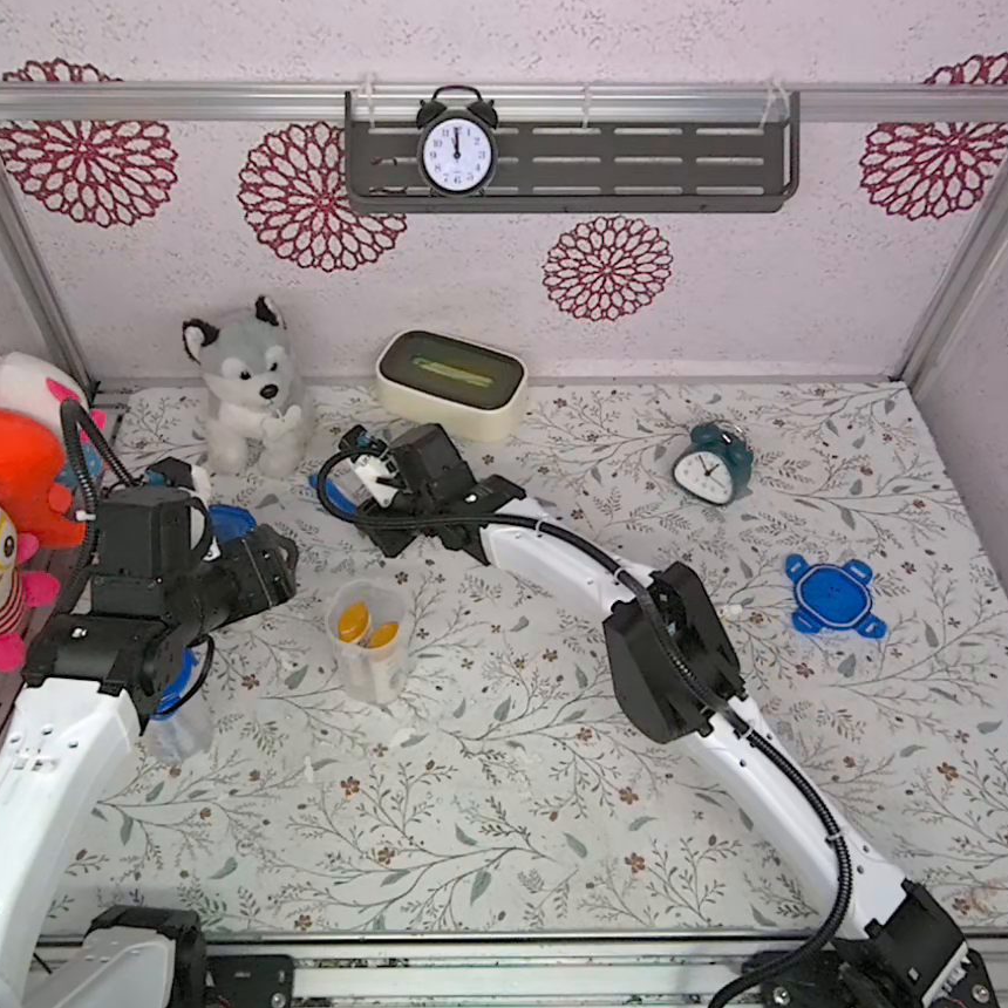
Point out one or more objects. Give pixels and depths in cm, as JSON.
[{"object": "green teal alarm clock", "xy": [715, 464], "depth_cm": 106.8}, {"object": "grey husky plush toy", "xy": [259, 416], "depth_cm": 105.8}]
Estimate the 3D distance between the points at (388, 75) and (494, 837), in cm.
79.5
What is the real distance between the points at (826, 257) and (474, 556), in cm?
64.6
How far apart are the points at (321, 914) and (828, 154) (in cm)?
98.6
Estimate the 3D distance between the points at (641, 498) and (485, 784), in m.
0.418
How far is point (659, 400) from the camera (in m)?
1.228
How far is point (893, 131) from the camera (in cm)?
100.2
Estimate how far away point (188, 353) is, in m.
1.005
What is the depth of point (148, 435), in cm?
118.3
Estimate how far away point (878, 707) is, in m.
0.931
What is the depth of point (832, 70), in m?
0.944
